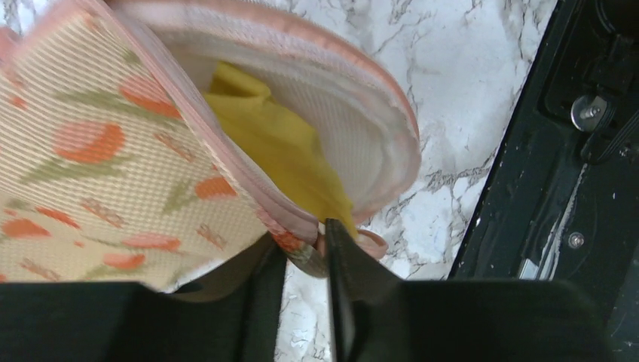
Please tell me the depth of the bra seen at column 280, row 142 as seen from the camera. 13.9cm.
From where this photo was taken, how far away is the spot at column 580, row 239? 24.8cm.
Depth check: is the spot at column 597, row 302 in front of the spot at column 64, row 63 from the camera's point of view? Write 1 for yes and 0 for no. 0
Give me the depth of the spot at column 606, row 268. It's about 24.8cm away.
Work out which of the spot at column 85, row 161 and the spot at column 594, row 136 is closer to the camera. The spot at column 85, row 161 is in front.
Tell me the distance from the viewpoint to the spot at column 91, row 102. 12.7cm from the camera.
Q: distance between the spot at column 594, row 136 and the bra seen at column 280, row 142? Around 25.0cm.
